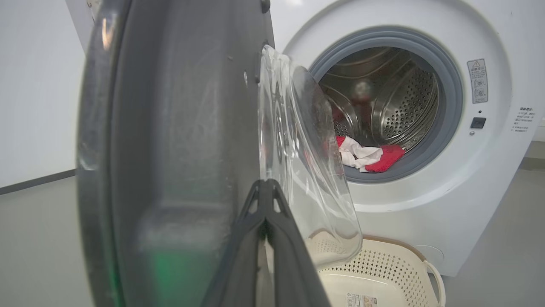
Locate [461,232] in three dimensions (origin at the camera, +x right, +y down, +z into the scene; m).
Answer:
(0.444, 0.198, 0.466)

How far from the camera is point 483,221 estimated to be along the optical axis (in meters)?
0.438

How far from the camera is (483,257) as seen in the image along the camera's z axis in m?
0.582

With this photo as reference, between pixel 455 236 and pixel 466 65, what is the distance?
0.392 m

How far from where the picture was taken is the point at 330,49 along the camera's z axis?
15.76 inches

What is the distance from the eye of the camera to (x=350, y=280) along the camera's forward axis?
22.49 inches

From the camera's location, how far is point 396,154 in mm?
507

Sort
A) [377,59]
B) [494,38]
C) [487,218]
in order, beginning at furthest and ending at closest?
[377,59] > [487,218] > [494,38]

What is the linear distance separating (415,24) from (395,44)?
4.1cm

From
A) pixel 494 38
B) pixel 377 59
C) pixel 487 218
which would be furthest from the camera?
pixel 377 59

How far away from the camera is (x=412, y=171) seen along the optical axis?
0.460 m

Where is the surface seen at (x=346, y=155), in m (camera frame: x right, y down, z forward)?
(0.191, 0.019, 0.536)

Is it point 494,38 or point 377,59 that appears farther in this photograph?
point 377,59

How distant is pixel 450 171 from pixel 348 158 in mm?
213

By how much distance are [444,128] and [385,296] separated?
1.475ft

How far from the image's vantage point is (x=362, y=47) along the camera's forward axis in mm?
380

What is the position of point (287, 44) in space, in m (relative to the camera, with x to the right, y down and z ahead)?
(0.030, -0.202, 0.404)

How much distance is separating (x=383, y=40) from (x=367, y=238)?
0.471 metres

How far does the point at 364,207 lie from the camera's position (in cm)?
52.8

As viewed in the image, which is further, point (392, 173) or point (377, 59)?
point (377, 59)

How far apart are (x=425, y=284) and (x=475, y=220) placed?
187 millimetres

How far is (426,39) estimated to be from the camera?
0.347m

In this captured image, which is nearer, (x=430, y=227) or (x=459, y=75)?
(x=459, y=75)
